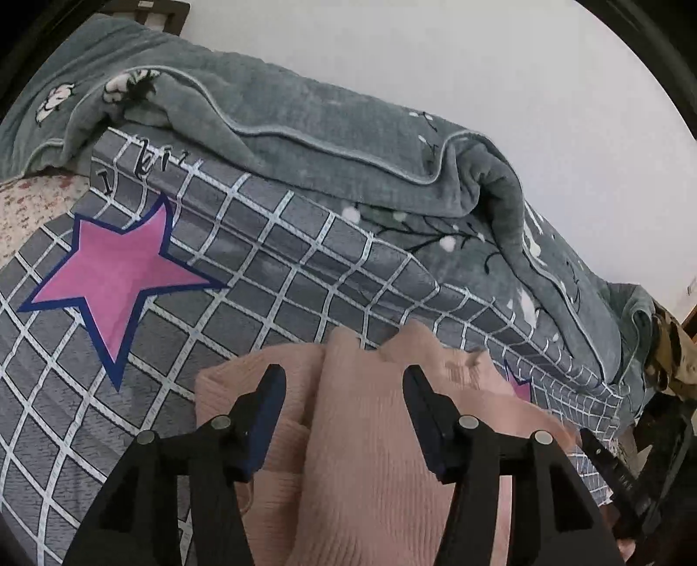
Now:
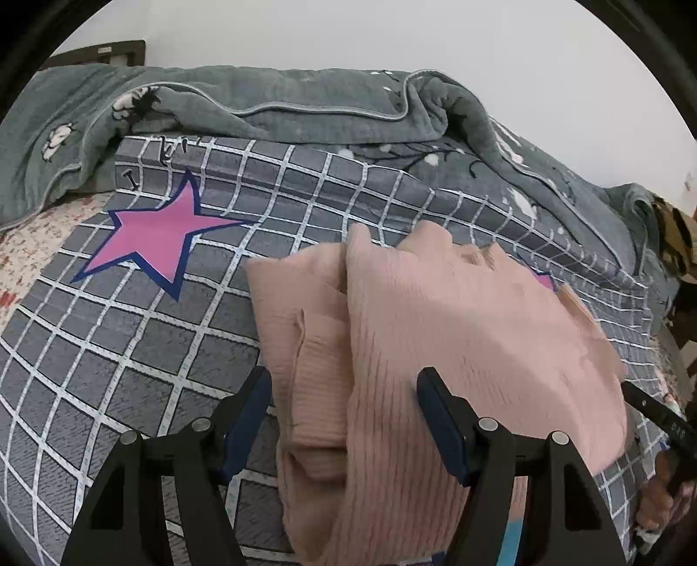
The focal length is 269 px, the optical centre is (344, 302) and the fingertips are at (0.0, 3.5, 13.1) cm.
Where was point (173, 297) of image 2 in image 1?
[113, 384]
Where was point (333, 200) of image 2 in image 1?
[321, 272]
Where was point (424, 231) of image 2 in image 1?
[415, 338]
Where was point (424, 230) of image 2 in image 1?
[415, 336]
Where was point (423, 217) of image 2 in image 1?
[417, 311]
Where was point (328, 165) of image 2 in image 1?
[326, 231]
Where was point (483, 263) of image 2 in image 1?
[467, 379]
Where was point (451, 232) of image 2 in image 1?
[442, 331]
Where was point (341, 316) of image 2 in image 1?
[297, 468]
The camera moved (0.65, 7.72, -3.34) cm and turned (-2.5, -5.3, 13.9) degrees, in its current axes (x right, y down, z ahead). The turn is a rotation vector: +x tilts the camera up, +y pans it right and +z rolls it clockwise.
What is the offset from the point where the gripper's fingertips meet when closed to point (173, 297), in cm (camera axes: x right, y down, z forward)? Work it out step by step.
Match in image 1: (113, 384)
Lens distortion: too large to triangulate
Estimated depth ≈ 15.8 cm
Right of the camera ≈ -11.8 cm
Down from the camera ≈ -0.4 cm
From the fingertips = (right, down, depth) - fingertips = (-11.8, -0.4, 15.8) - (0.0, 3.5, 13.1) = (-11.8, -3.9, 2.7) cm
Between the fingers? no
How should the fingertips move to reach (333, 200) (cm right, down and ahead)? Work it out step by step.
Match in image 1: (321, 272)
Lens distortion: too large to triangulate
Estimated depth ≈ 28.2 cm
Right of the camera ≈ -1.2 cm
Down from the camera ≈ -11.3 cm
From the fingertips = (right, down, depth) - fingertips = (-1.2, -11.3, 28.2) - (0.0, 3.5, 13.1) = (-1.2, -14.8, 15.1) cm
Between the fingers? no
